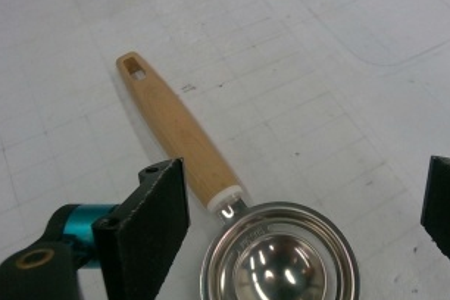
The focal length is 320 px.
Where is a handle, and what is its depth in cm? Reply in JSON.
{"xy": [177, 134], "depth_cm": 17.1}
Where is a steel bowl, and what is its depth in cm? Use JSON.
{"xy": [280, 274], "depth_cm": 15.0}
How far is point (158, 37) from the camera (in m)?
0.227
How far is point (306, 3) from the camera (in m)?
0.246
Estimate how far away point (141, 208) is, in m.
0.072
